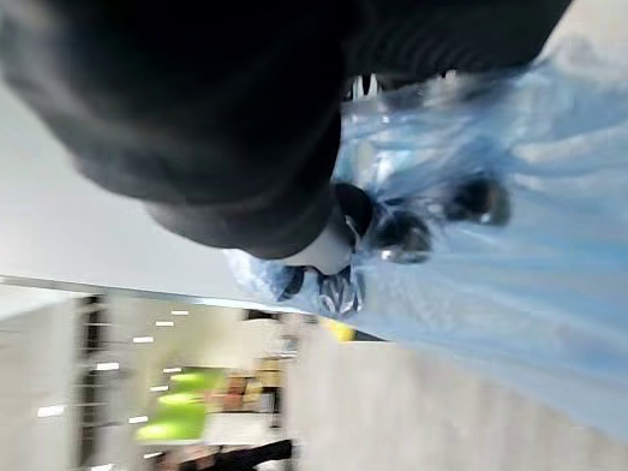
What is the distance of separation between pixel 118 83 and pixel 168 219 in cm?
2.5

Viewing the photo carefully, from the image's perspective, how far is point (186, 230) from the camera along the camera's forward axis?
67mm

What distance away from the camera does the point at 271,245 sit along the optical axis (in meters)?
0.077

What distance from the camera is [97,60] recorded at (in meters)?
0.041

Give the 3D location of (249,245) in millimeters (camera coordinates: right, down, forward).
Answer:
(-13, 2, 74)

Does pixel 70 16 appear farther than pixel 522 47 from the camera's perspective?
No

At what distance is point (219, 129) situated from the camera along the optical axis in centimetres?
4.8

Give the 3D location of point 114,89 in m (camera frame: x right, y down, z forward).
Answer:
(-0.021, -0.015, 0.042)

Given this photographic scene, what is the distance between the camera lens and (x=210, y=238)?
7.0 cm

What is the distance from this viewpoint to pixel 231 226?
0.213 feet

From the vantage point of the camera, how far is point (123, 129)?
0.045m

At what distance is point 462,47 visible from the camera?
5.9 cm

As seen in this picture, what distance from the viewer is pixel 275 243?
7.7 cm

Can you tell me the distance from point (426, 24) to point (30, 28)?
4.7 centimetres

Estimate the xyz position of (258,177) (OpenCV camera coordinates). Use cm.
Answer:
(-0.8, -0.8, 5.5)

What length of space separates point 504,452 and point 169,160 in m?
1.121

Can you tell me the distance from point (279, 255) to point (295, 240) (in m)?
0.014
